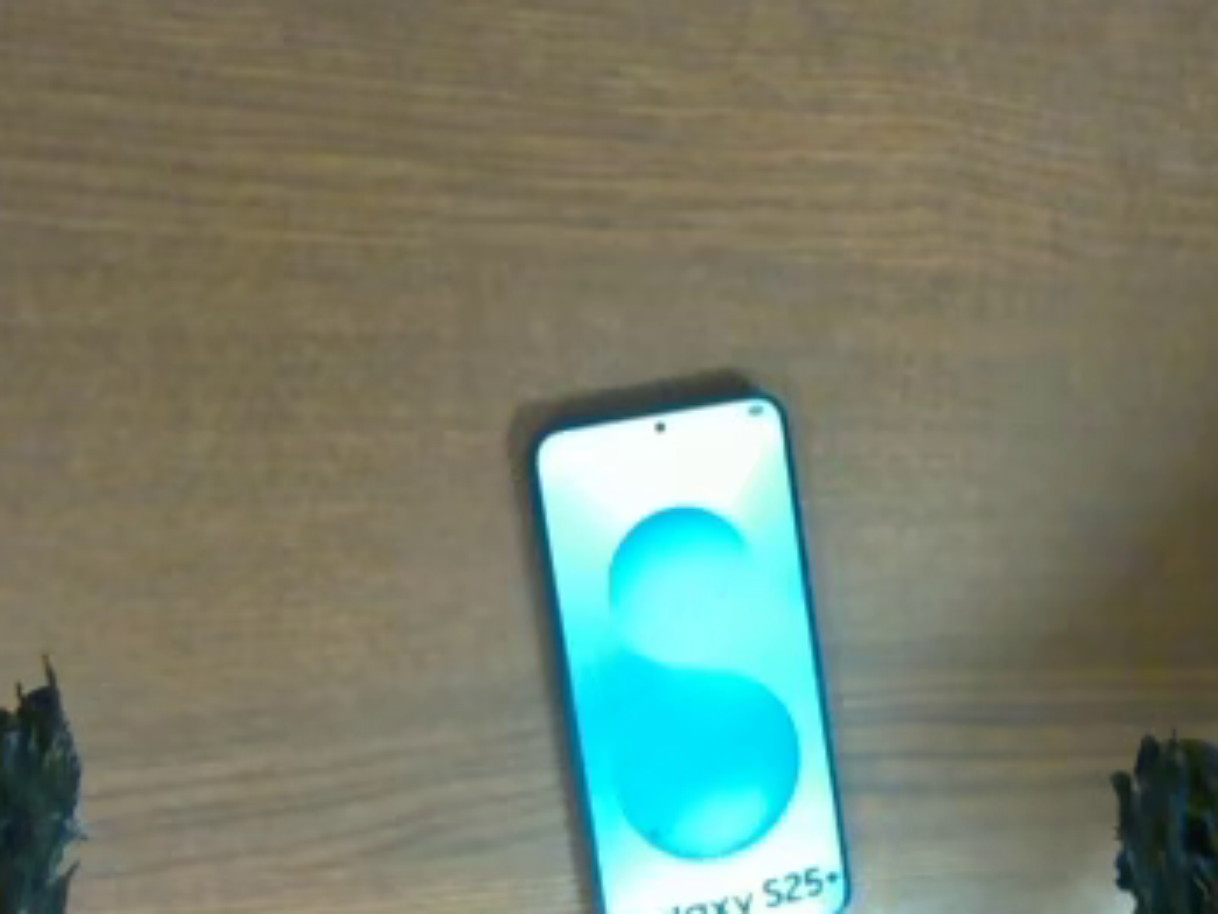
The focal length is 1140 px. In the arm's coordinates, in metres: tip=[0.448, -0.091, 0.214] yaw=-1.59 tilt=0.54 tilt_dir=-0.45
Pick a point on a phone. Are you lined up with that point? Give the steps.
Phone: at (663, 488)
Going straight down, the gripper lands at: (417, 533)
Offset right in the image: about 0.067 m
Offset up in the image: about 0.012 m
Image right, in the arm's axes = (cos(yaw), sin(yaw)) = (cos(-1.59), sin(-1.59)) = (-0.019, -1.000)
Image up, in the arm's axes = (-sin(yaw), cos(yaw)) = (1.000, -0.019)
Move = offset right * image right + offset up * image up = 0.067 * (-0.019, -1.000) + 0.012 * (1.000, -0.019) = (0.011, -0.067) m
Goal = tip + move = (0.448, -0.091) + (0.011, -0.067) = (0.459, -0.158) m
Length of the move = sqrt(0.011^2 + (-0.067)^2) = 0.068 m
Lined up (within 0.02 m)? 0.068 >= 0.02, so no
